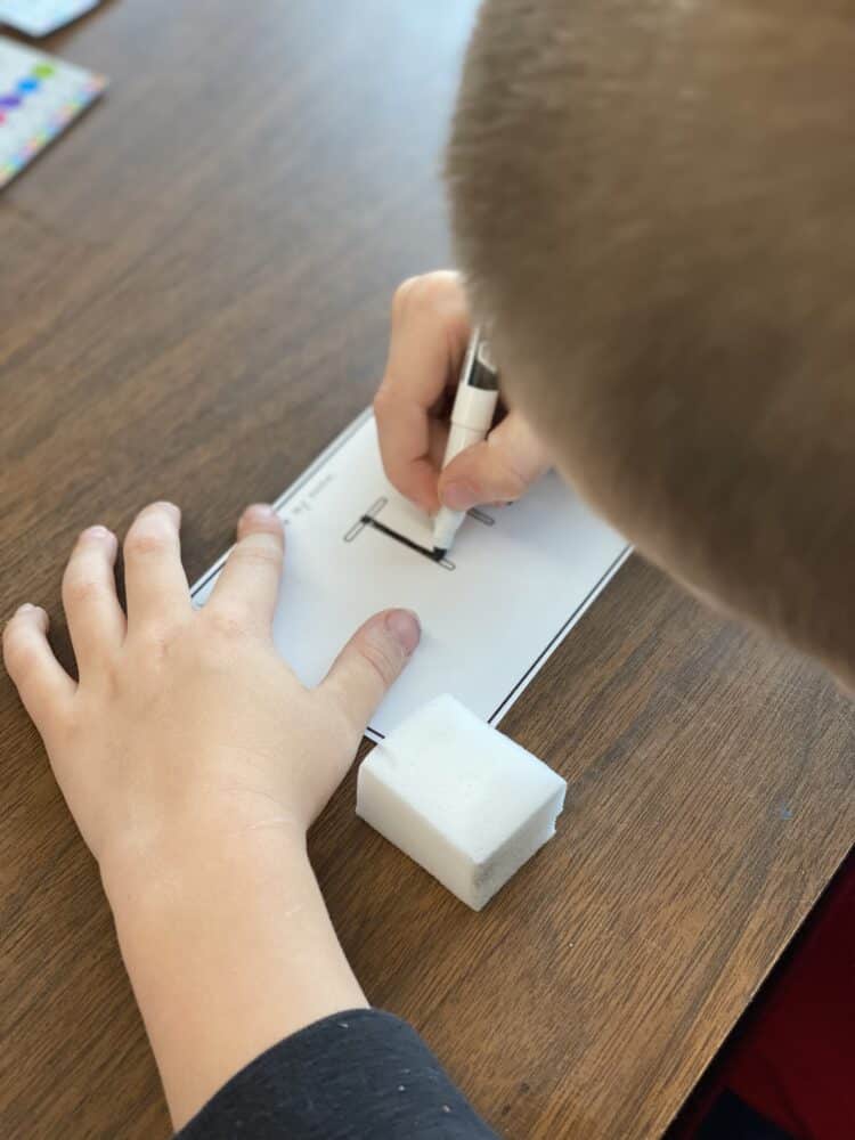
Quick one: is the white foam eraser block under 0.08 m wide? Format: JSON

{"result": true}

The dry erase marker: how wide in m? Format: JSON

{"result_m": 0.009}

In terms of depth, which comes first from the camera: the dry erase marker or the white foam eraser block? Format: JSON

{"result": "white foam eraser block"}

Length of the straight line joining the dry erase marker seen at (467, 426) and the white foam eraser block seen at (459, 799) in m? Format: JSON

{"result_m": 0.103}

